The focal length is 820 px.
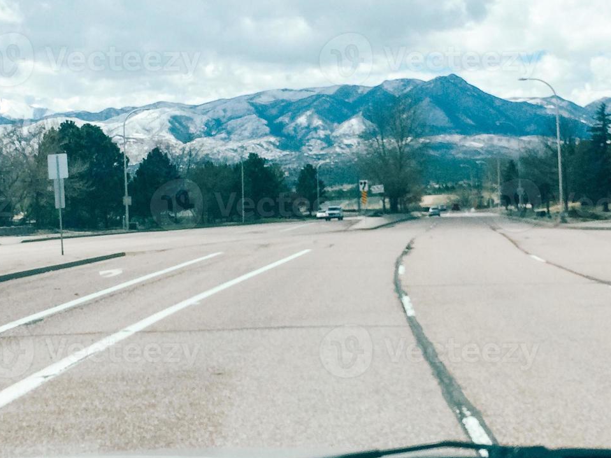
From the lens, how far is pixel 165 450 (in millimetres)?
4279

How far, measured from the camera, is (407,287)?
15.3 meters

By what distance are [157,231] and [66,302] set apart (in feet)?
154

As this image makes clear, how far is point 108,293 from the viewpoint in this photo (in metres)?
15.4

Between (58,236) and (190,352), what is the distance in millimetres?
47157

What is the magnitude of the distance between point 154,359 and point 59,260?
16.8 meters

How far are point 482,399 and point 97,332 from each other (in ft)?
19.2

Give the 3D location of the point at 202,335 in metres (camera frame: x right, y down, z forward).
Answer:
(-1.26, 1.30, 10.07)

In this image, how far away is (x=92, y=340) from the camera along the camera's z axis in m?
9.96

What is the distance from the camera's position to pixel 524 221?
222 ft

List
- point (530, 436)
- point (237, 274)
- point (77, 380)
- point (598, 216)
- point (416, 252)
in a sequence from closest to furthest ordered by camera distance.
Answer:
point (530, 436) < point (77, 380) < point (237, 274) < point (416, 252) < point (598, 216)

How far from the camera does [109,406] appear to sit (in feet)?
21.3

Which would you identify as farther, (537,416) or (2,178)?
(2,178)

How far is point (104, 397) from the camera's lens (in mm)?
6843

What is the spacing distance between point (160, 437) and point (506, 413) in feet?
8.15

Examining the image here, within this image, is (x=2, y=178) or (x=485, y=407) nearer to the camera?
(x=485, y=407)

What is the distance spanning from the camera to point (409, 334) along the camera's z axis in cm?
989

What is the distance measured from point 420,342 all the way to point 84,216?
2679 inches

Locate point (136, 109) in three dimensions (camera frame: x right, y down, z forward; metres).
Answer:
(-12.48, -8.86, 61.10)

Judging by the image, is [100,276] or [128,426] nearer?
[128,426]

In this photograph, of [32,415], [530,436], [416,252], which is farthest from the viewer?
[416,252]

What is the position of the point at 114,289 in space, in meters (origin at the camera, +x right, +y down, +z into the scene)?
(-3.73, 1.18, 16.18)

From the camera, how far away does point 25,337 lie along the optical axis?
1044 centimetres
